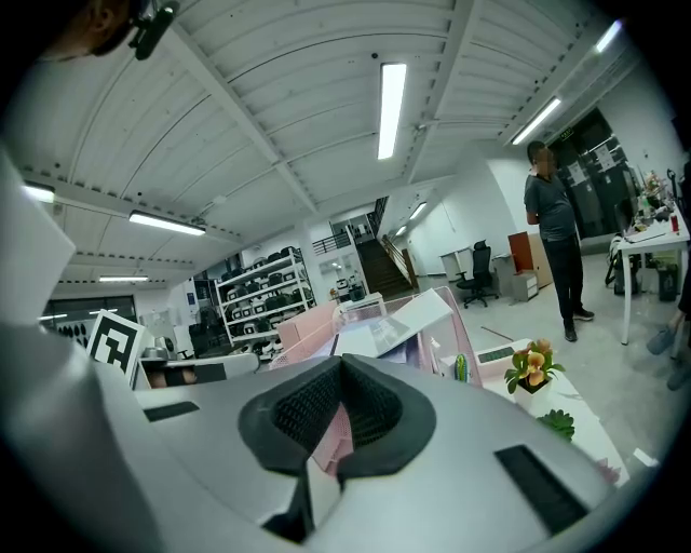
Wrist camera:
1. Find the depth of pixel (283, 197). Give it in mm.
2647 mm
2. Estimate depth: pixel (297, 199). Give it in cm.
287.5 cm
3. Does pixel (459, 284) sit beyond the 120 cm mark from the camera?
yep
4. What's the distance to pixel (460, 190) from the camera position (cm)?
290.0 cm
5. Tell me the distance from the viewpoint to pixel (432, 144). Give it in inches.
83.0 in
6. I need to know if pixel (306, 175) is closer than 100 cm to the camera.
nope
